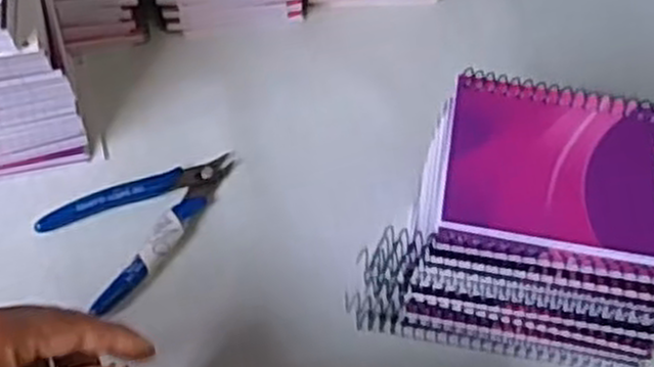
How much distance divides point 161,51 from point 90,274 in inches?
6.46

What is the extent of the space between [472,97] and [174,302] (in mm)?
198

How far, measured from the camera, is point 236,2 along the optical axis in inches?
21.11

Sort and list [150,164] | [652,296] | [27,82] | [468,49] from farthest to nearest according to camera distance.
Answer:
[468,49]
[150,164]
[27,82]
[652,296]

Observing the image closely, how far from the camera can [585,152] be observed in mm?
390

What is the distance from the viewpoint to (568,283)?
1.239 ft

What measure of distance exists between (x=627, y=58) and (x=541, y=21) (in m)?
0.06

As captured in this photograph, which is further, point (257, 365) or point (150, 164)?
point (150, 164)

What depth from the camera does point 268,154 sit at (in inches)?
19.95

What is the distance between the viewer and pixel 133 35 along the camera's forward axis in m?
0.53

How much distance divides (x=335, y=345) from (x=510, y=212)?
0.13 metres

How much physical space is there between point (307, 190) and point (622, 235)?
19.2 cm

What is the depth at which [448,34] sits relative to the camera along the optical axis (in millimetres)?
553

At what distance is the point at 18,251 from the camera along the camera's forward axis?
1.514 feet

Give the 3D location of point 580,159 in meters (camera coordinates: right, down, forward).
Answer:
(0.117, -0.010, 0.387)

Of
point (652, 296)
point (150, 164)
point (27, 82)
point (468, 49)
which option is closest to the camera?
point (652, 296)

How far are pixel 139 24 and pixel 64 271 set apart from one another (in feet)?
0.57

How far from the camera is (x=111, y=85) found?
51.9 centimetres

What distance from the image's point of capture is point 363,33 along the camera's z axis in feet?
1.81

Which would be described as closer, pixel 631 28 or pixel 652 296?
pixel 652 296

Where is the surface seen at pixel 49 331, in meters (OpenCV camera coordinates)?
(-0.114, 0.061, 0.321)

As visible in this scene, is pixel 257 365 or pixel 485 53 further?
pixel 485 53

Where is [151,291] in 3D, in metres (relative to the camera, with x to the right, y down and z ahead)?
(-0.100, 0.062, 0.455)
